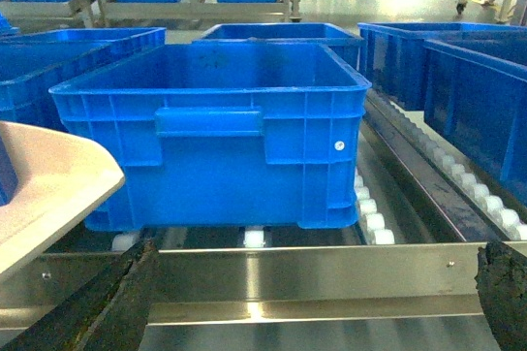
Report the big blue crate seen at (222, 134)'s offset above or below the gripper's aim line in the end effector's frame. down by 9.4 cm
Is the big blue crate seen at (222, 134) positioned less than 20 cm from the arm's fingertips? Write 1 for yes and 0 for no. 0
